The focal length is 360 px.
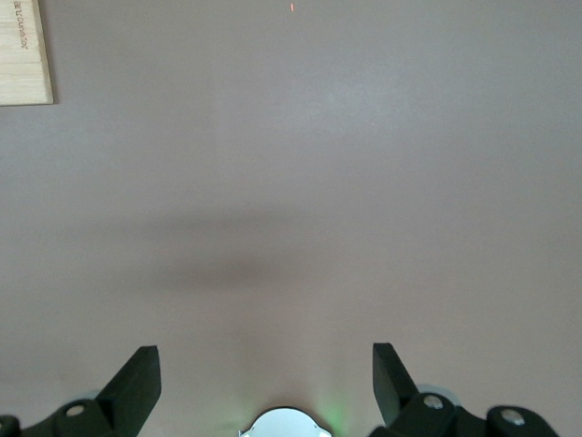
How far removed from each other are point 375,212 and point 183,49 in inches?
16.84

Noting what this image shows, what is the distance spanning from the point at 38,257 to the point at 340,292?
56.9 centimetres

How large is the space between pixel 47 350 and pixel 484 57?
96.7cm

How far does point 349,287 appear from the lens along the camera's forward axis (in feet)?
2.208

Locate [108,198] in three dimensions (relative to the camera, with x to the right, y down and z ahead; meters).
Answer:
(-0.328, -0.035, 0.648)

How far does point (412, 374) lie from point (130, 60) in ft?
2.532

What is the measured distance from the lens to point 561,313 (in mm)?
675

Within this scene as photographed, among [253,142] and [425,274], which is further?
[425,274]

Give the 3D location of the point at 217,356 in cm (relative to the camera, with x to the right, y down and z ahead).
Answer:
(-14.5, 26.9, 70.5)

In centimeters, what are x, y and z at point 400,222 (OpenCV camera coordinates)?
(19.6, 0.7, 64.7)

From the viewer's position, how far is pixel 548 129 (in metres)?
0.611

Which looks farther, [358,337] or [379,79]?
[358,337]

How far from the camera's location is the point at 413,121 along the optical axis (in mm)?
612

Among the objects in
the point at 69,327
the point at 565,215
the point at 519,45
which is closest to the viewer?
the point at 519,45

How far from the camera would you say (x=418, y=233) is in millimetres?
650

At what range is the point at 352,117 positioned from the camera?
613mm

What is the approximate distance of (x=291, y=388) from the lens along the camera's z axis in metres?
0.717

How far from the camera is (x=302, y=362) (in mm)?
705

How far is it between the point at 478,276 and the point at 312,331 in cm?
32.6

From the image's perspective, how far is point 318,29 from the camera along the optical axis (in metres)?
0.586

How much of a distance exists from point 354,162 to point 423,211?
0.152m

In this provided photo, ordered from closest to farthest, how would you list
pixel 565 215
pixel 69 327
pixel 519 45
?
pixel 519 45, pixel 565 215, pixel 69 327

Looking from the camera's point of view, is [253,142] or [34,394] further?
[34,394]
